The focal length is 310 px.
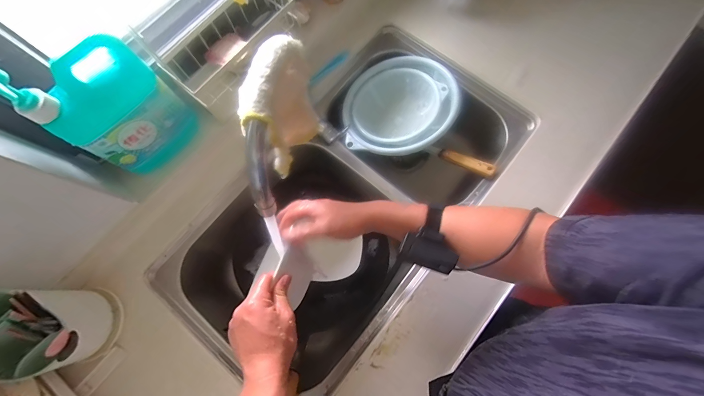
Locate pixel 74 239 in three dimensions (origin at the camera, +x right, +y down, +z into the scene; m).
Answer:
(-0.433, 0.065, 0.480)

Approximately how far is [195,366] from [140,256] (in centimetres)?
21.9

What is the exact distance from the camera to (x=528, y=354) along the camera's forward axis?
0.329 m

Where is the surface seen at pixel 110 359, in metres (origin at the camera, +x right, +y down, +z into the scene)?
(-0.402, 0.270, 0.515)

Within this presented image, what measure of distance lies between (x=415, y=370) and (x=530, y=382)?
0.244 metres

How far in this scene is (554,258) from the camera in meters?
0.326

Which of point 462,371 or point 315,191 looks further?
point 315,191

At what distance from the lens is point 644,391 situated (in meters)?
0.203

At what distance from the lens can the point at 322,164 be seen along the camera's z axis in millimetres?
710

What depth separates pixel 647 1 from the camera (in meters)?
0.769

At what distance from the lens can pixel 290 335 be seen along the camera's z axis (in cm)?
38.0

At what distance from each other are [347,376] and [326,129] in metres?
0.435

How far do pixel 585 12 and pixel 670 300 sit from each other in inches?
37.29

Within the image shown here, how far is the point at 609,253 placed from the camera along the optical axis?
10.77 inches

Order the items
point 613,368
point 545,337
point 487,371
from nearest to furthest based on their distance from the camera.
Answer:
point 613,368, point 545,337, point 487,371

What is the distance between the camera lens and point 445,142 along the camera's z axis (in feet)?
2.585

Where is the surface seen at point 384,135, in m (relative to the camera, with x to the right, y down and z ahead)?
(0.076, -0.149, 0.732)

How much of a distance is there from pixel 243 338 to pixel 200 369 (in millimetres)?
230

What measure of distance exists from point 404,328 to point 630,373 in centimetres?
34.2

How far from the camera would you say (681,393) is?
0.606 feet

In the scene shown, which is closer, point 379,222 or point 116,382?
point 379,222

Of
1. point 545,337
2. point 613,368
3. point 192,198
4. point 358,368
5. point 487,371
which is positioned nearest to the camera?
point 613,368

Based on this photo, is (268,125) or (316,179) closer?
(268,125)
